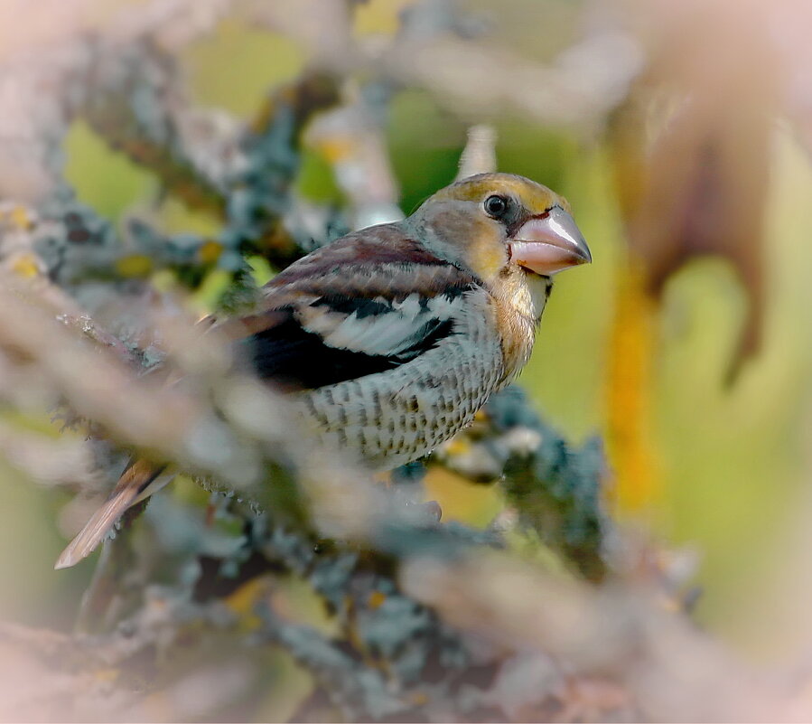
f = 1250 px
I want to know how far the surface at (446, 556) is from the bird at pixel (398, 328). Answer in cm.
Around 8.6 centimetres, point to point.
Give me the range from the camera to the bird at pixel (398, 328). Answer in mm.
The depth is 328 millimetres.
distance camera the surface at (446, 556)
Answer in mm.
About 258 millimetres from the camera.
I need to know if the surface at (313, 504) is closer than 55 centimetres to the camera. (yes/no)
Yes
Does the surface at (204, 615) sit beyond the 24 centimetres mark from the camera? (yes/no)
Yes
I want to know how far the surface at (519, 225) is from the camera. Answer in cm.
The depth is 34.8 centimetres.
